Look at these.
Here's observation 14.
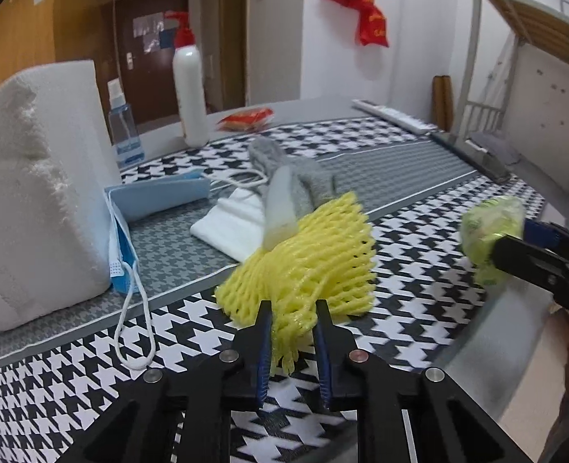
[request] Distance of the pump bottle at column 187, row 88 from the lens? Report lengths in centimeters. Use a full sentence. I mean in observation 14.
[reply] Looking through the camera, the pump bottle at column 187, row 88 is about 26.8 cm away.
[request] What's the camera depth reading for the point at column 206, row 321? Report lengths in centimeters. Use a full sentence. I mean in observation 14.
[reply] As far as I can tell, the point at column 206, row 321 is 14.1 cm from the camera.
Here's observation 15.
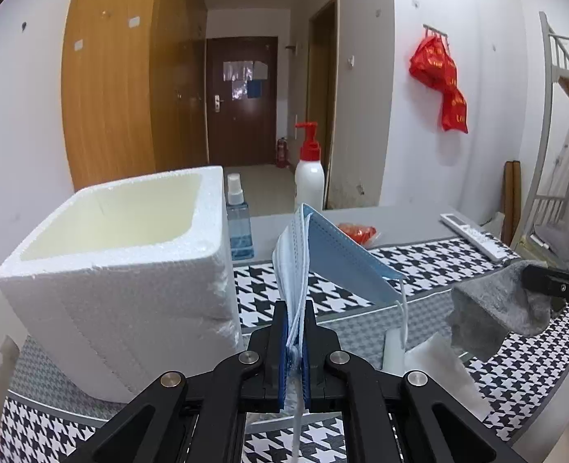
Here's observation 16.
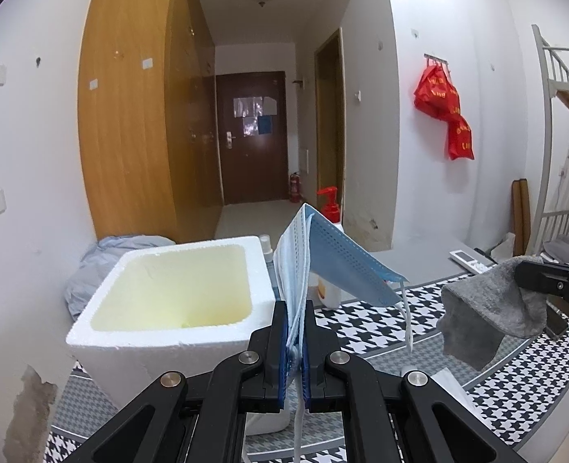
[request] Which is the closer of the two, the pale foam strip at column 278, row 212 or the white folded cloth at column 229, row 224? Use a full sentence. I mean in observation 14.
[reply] Measured from the camera, the closer of the pale foam strip at column 278, row 212 and the white folded cloth at column 229, row 224 is the pale foam strip.
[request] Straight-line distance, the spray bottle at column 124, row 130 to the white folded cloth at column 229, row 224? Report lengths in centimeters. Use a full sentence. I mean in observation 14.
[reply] The direct distance between the spray bottle at column 124, row 130 and the white folded cloth at column 229, row 224 works out to 24.3 cm.
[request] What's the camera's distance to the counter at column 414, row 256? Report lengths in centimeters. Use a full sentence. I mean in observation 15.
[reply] The distance from the camera to the counter at column 414, row 256 comes out to 38.7 cm.
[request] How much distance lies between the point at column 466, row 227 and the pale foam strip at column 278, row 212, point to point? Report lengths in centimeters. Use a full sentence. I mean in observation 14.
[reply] distance from the point at column 466, row 227 to the pale foam strip at column 278, row 212 is roughly 11.6 cm
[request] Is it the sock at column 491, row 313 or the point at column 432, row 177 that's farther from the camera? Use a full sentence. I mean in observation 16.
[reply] Of the two, the sock at column 491, row 313 and the point at column 432, row 177, the farther is the point at column 432, row 177.
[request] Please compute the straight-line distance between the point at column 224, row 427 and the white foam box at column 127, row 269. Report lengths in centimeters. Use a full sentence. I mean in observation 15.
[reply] Measured point to point, the point at column 224, row 427 and the white foam box at column 127, row 269 are 8.7 cm apart.
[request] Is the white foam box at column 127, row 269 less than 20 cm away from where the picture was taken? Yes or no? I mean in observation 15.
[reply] yes
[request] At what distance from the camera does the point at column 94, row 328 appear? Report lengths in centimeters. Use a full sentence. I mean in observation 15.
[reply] The camera sees the point at column 94, row 328 at a depth of 11.3 cm.
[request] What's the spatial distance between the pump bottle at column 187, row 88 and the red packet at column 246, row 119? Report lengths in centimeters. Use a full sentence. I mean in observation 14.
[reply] As the crow flies, the pump bottle at column 187, row 88 to the red packet at column 246, row 119 is 11.2 cm.
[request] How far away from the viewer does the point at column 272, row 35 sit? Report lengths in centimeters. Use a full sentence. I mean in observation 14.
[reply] Measured from the camera, the point at column 272, row 35 is 127.2 cm away.
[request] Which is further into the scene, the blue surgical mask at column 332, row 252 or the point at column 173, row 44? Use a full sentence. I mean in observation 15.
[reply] Looking at the blue surgical mask at column 332, row 252 and the point at column 173, row 44, the one further back is the point at column 173, row 44.
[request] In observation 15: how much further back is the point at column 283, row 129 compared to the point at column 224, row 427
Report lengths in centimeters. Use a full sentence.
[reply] Along the optical axis, the point at column 283, row 129 is offset behind the point at column 224, row 427 by 356.4 cm.
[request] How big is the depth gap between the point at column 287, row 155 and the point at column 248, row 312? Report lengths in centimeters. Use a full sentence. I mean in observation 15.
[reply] With the point at column 248, row 312 set to zero depth, the point at column 287, row 155 sits at 333.5 cm.
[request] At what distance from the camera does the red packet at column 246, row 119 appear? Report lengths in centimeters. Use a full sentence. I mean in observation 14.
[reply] The depth of the red packet at column 246, row 119 is 35.8 cm.
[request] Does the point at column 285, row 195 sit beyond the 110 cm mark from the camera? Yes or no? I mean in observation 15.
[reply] yes
